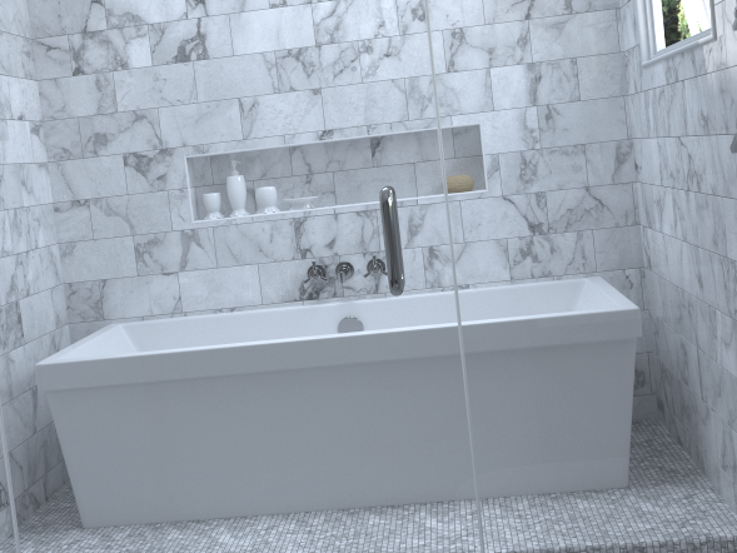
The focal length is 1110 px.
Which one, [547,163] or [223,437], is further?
[547,163]

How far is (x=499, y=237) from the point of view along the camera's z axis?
5955mm

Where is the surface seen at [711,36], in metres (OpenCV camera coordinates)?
(1.61, -1.12, 5.24)

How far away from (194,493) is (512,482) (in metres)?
1.41

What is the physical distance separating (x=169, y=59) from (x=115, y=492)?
253 cm

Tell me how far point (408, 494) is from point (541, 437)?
0.65 metres

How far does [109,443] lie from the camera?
5.02 meters

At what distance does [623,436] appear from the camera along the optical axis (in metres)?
5.10

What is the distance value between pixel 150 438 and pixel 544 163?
2.61 meters

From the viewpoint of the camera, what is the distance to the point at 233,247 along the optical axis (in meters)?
5.91

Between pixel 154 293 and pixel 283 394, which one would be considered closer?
pixel 283 394

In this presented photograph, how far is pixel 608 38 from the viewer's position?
249 inches

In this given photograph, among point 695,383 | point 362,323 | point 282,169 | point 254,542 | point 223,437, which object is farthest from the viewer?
point 282,169

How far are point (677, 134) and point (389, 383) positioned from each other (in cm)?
193

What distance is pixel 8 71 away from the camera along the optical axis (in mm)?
6056

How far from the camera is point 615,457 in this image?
508 centimetres

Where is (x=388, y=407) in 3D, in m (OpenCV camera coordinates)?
(0.09, 0.58, 4.97)

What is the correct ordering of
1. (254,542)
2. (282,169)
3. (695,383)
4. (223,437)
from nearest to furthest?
(254,542), (223,437), (695,383), (282,169)

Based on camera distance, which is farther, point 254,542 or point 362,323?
point 362,323

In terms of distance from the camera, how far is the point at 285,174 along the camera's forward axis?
611 centimetres

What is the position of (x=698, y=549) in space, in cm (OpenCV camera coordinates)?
(136, 112, 468)

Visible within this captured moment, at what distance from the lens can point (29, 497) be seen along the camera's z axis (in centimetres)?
527

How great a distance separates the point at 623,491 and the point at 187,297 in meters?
2.41
